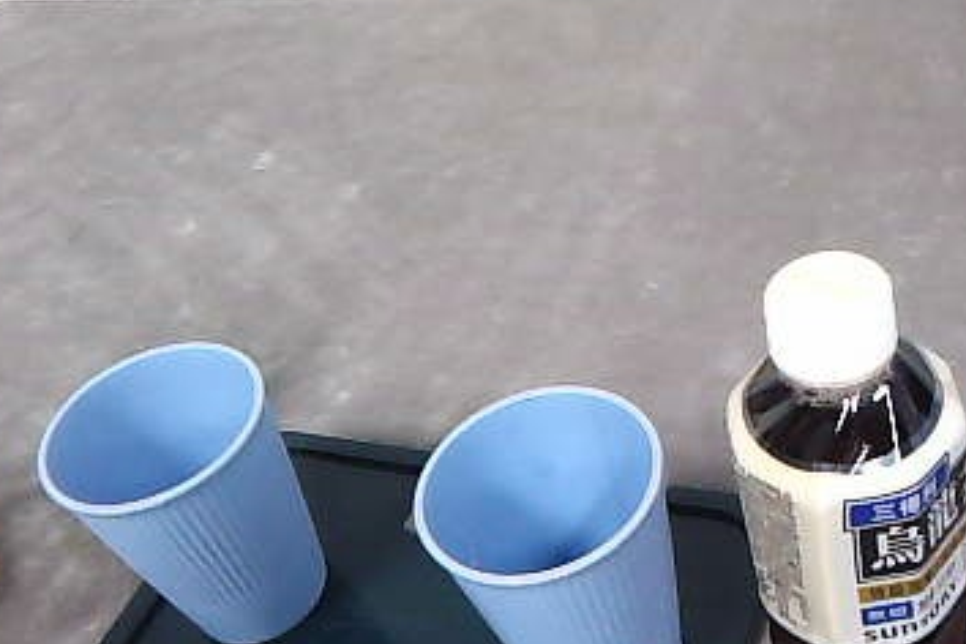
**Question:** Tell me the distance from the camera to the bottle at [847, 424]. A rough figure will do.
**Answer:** About 297 millimeters

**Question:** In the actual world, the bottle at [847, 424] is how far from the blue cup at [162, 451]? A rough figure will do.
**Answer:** About 309 millimeters

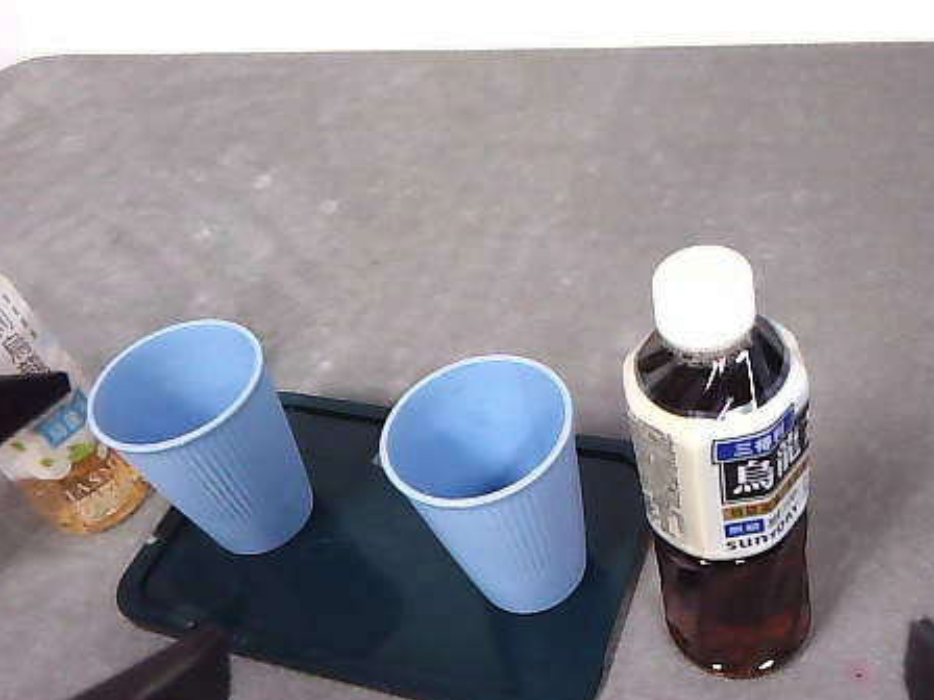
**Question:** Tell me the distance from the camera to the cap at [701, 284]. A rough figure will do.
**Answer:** About 283 millimeters

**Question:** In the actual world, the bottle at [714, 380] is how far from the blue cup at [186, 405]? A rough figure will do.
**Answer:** About 309 millimeters

